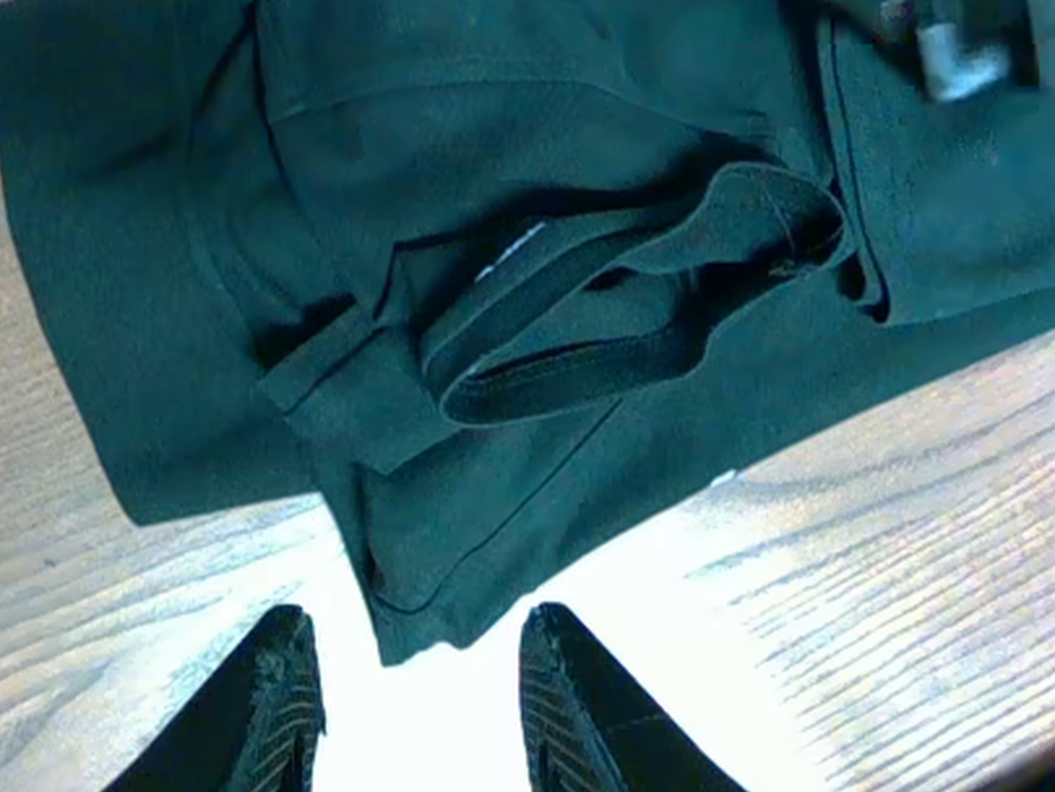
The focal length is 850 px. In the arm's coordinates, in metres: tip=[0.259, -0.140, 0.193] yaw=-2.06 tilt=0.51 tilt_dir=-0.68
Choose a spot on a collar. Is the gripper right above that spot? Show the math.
Collar: at (626, 306)
Spot straight below the gripper: (356, 478)
Error right in the picture ≈ 0.089 m
Error up in the picture ≈ 0.056 m
Picture right, in the arm's axes = (cos(yaw), sin(yaw)) = (cos(-2.06), sin(-2.06)) = (-0.470, -0.883)
Picture up, in the arm's axes = (-sin(yaw), cos(yaw)) = (0.883, -0.470)
Move = error right × picture right + error up × picture up = 0.089 × (-0.470, -0.883) + 0.056 × (0.883, -0.470) = (0.008, -0.105) m
Goal = tip + move = (0.259, -0.140) + (0.008, -0.105) = (0.267, -0.245) m
Distance to move = √(0.008² + (-0.105)²) = 0.105 m
Lined up (within 0.02 m)? 0.105 ≥ 0.02, so no
